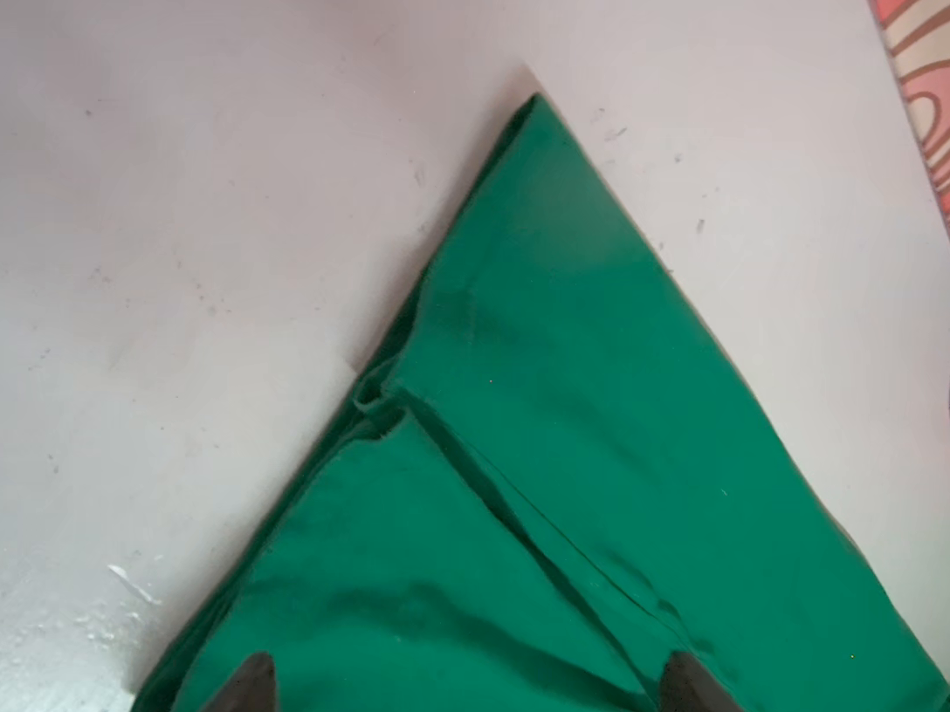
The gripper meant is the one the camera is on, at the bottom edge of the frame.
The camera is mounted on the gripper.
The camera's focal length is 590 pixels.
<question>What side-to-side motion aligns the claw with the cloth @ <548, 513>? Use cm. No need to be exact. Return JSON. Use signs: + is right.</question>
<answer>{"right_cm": 3}</answer>
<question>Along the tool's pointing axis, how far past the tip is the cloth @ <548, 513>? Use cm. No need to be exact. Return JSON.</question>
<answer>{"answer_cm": 11}</answer>
